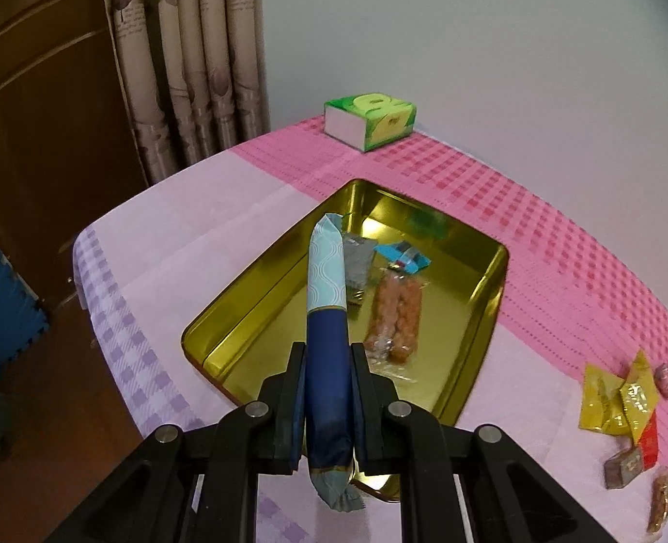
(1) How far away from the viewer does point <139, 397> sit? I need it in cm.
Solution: About 18.6cm.
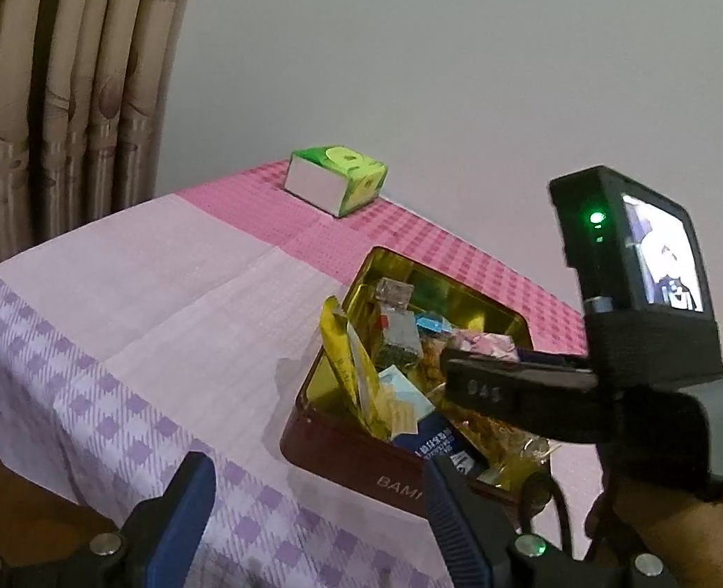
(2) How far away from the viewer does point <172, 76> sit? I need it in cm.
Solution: About 76.9cm.
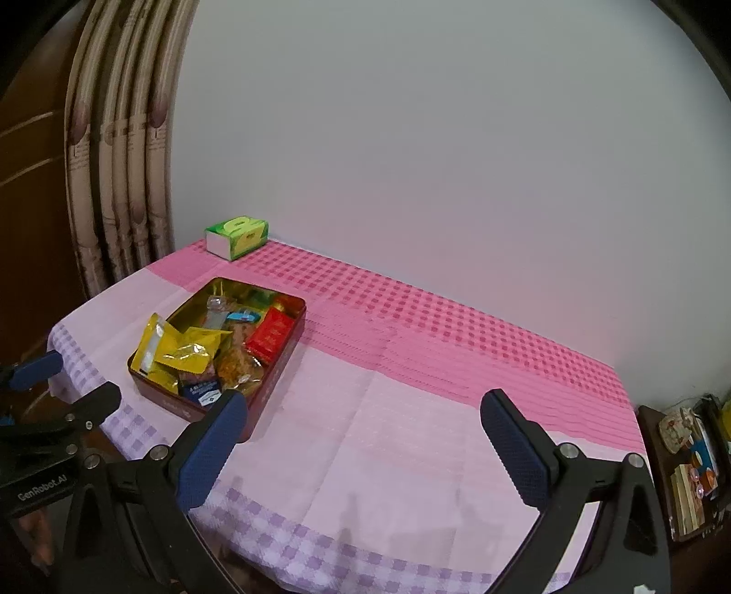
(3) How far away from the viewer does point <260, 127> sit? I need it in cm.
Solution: About 56.6cm.
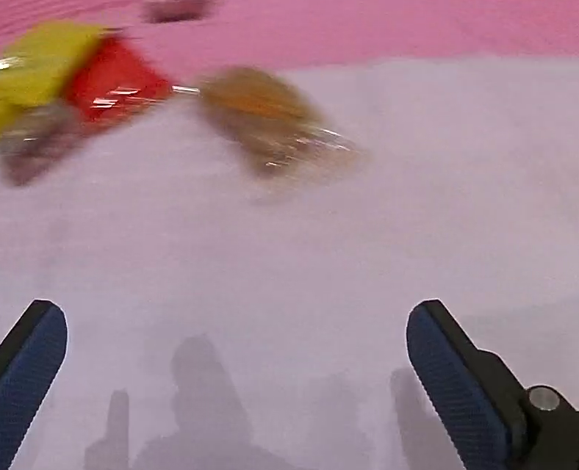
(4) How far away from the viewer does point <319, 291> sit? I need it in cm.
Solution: About 17.2cm.
